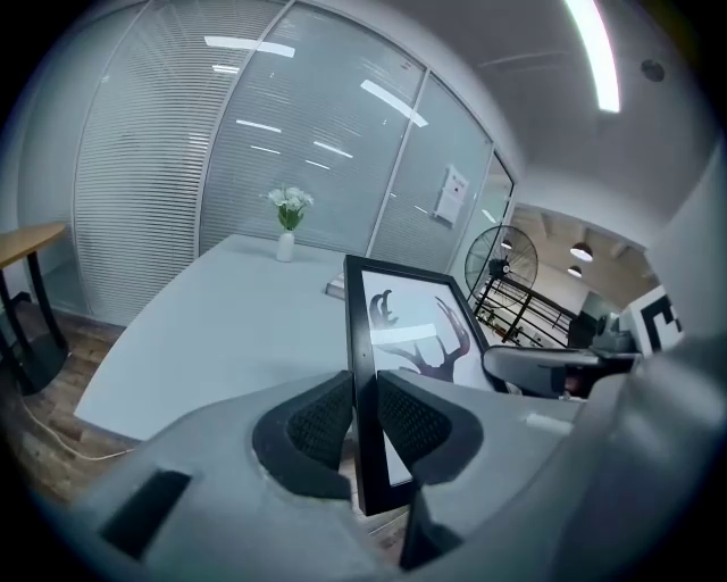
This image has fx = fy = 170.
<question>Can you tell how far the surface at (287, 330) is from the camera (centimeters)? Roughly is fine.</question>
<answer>roughly 31 centimeters</answer>
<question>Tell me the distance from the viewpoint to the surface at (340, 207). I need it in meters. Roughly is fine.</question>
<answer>roughly 1.02 meters</answer>
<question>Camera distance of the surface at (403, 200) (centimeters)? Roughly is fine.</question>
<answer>roughly 119 centimeters</answer>
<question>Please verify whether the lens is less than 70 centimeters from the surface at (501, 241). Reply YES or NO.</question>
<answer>NO</answer>
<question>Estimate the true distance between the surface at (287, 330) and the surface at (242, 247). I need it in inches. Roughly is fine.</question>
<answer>roughly 23 inches</answer>
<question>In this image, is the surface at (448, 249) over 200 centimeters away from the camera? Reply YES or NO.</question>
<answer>NO</answer>
